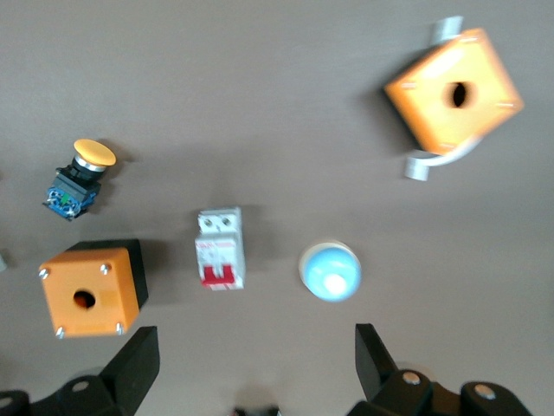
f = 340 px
Check whether the small blue-white dome sits less than 4.2 inches away from the jaw tips.
No.

